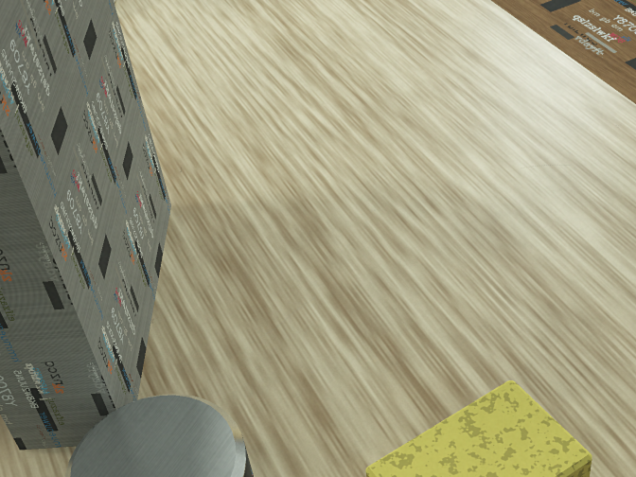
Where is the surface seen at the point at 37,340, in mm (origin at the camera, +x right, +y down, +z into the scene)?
(-129, 47, 443)

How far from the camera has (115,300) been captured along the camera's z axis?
1.616 ft

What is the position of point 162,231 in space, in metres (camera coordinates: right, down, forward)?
(-0.097, -0.004, 0.604)

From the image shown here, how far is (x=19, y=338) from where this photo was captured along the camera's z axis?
442 mm

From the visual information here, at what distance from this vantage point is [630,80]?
2268 mm

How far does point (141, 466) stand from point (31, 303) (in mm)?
90

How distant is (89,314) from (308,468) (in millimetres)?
130

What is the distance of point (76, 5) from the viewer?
0.467 meters

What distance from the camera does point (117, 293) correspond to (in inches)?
19.56

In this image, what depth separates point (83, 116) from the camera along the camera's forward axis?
46.4cm

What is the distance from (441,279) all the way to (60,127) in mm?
238

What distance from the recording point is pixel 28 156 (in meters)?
0.389

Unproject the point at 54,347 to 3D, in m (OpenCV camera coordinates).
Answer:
(-0.122, 0.051, 0.447)

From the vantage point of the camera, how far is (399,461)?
0.431 m

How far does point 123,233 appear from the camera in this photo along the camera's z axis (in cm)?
51.6
